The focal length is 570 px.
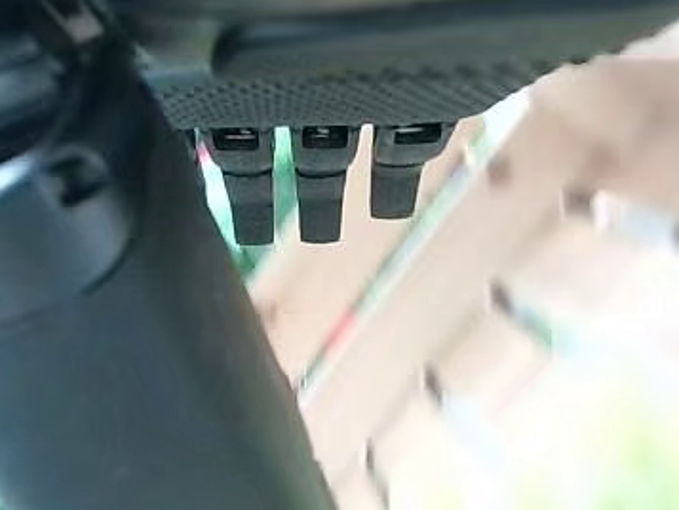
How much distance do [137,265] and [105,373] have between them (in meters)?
0.014

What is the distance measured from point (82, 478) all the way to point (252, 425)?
2.3 centimetres

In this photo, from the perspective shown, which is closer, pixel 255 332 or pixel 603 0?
pixel 603 0

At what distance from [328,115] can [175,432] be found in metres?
0.049

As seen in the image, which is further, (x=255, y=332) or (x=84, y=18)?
(x=255, y=332)

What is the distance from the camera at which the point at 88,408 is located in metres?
0.065

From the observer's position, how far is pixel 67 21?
5.6 centimetres

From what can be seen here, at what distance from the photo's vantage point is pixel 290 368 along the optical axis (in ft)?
1.166

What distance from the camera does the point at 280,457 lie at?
0.082 meters

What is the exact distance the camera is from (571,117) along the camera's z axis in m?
0.354

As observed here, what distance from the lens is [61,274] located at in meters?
0.058

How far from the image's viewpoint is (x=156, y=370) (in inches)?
2.61

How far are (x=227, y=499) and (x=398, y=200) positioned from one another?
0.319ft

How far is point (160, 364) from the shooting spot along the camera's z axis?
66mm

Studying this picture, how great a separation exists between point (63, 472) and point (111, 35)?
0.053 metres

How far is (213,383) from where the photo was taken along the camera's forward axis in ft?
0.235

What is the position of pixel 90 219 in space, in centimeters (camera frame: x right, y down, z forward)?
(-2.6, -0.4, 5.8)

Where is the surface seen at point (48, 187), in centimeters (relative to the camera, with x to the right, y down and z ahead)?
(-2.9, -0.7, 5.5)

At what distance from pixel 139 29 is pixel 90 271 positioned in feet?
0.086

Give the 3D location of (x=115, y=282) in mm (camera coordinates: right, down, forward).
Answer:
(-25, 3, 61)
